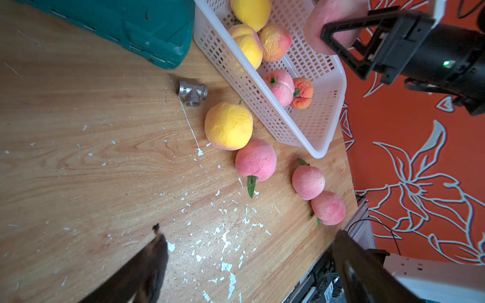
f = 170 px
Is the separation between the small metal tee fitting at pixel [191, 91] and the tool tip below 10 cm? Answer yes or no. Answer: no
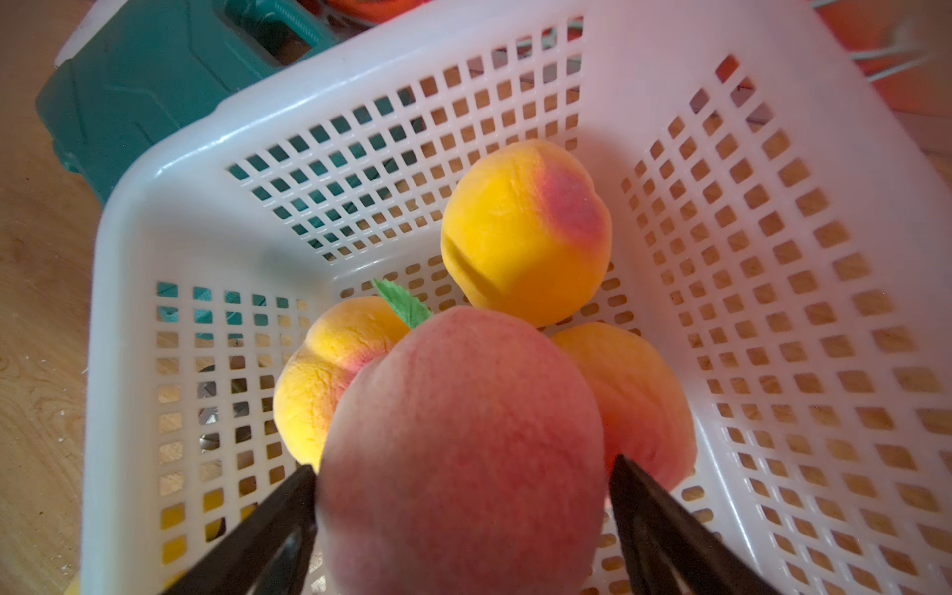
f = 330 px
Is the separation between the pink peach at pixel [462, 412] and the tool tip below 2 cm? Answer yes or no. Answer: no
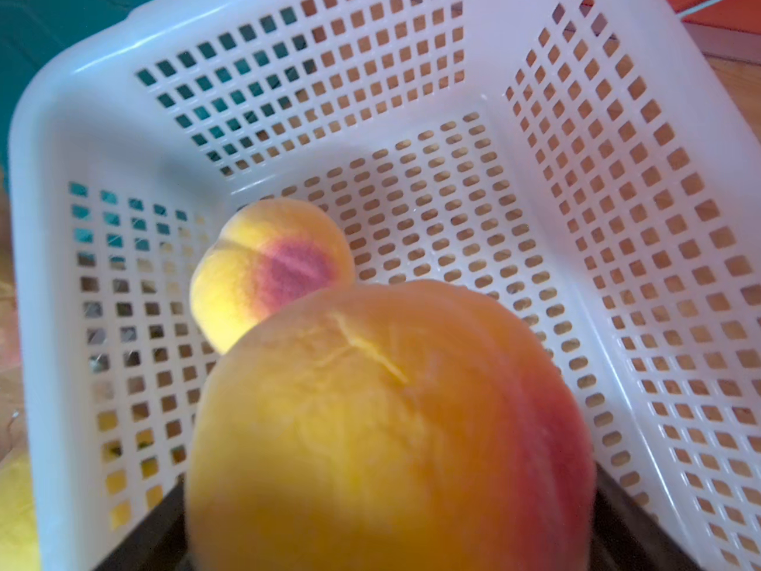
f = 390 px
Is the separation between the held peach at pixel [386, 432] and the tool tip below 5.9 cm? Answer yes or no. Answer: yes
